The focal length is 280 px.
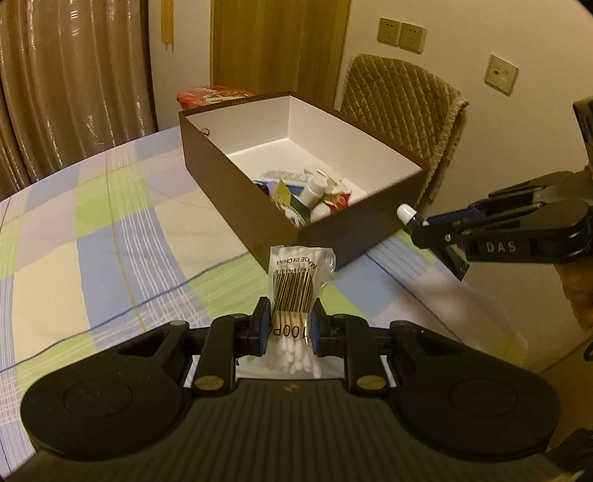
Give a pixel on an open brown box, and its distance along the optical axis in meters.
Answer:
(237, 208), 0.330 meters

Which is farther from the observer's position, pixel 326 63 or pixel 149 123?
pixel 149 123

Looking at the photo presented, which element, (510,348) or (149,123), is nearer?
(510,348)

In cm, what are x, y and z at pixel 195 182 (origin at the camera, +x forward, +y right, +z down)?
(45.2, -16.5, -9.3)

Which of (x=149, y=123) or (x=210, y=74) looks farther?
(x=149, y=123)

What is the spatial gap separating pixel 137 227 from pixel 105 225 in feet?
0.20

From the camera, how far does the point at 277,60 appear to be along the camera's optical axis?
0.69 meters

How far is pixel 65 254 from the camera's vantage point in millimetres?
314

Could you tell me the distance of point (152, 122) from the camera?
125.6cm

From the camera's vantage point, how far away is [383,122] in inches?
29.75

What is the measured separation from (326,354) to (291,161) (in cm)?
46.2

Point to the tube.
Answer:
(408, 215)

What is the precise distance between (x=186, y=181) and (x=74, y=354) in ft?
1.09

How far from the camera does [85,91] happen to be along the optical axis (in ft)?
3.02

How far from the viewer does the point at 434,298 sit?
32.2 cm

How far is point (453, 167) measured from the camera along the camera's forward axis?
702 mm

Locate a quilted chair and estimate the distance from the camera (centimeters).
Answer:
[404,108], 68.5 centimeters

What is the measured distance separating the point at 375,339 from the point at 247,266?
0.27 m

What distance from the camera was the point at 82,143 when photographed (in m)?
1.08

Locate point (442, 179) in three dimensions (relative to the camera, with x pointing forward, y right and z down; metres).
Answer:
(0.749, 0.466, -0.176)

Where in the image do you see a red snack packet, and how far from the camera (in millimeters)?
(211,95), 535 millimeters
